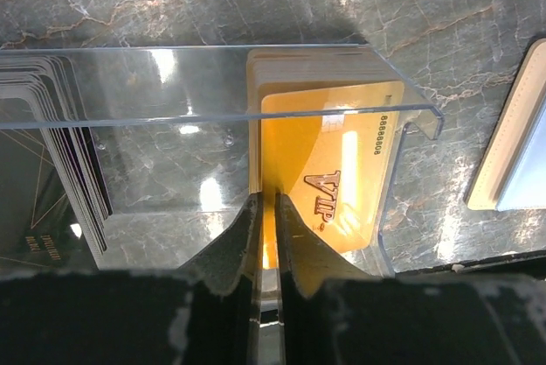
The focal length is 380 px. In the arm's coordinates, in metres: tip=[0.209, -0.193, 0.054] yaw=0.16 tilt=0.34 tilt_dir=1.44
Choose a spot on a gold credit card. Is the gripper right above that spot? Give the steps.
Gold credit card: pixel (324, 150)
Where the gripper would land: (264, 167)
Gap right in the picture ≈ 0.021 m
Gap up in the picture ≈ 0.019 m
Picture right, in the arm's axes = (cos(yaw), sin(yaw)) = (cos(0.16), sin(0.16)) = (0.987, 0.159)
Picture up, in the arm's axes = (-sin(yaw), cos(yaw)) = (-0.159, 0.987)
Move = gap right × picture right + gap up × picture up = 0.021 × (0.987, 0.159) + 0.019 × (-0.159, 0.987) = (0.018, 0.022) m
Target = tip + move = (0.209, -0.193) + (0.018, 0.022) = (0.227, -0.171) m
Length of the move = √(0.018² + 0.022²) = 0.028 m
Lined up (within 0.02 m)? 0.028 ≥ 0.02, so no
